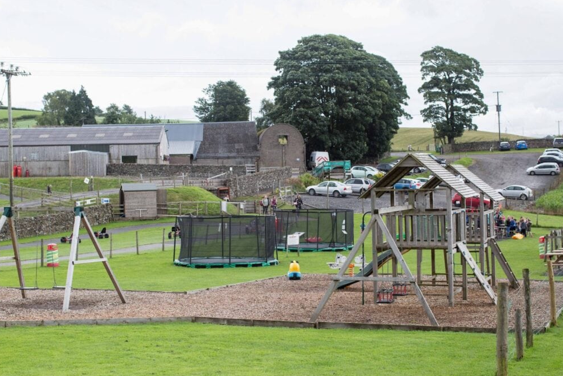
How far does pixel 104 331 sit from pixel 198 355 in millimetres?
3336

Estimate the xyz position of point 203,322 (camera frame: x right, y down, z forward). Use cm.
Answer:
(-177, 305, 1643)

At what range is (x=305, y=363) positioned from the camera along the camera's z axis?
12296mm

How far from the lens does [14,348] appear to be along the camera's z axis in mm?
13693

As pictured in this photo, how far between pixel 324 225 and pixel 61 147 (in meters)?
49.0

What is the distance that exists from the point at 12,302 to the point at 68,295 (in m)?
2.68

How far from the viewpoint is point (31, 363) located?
1247 cm

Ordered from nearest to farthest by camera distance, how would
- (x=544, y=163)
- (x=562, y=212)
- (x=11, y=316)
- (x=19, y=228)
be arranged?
(x=11, y=316), (x=19, y=228), (x=562, y=212), (x=544, y=163)

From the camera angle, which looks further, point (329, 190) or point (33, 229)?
point (329, 190)

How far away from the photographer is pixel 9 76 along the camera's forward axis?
4470cm

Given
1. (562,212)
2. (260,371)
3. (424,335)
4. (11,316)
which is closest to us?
(260,371)

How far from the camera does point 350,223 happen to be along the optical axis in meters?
38.1

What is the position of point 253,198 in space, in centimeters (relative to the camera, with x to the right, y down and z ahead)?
(-252, 93, 6563)

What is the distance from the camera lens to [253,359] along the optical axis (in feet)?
41.3

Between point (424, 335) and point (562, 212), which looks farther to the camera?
point (562, 212)

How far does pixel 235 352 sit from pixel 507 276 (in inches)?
466

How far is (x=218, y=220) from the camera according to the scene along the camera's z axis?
30890 millimetres

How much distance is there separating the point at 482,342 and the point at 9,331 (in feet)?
32.4

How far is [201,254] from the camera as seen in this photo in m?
31.1

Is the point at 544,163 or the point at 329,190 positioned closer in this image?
the point at 329,190

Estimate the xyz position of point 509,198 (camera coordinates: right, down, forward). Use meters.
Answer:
(19.63, 0.88, 62.10)

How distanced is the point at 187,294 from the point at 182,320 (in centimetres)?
456

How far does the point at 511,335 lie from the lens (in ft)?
46.7
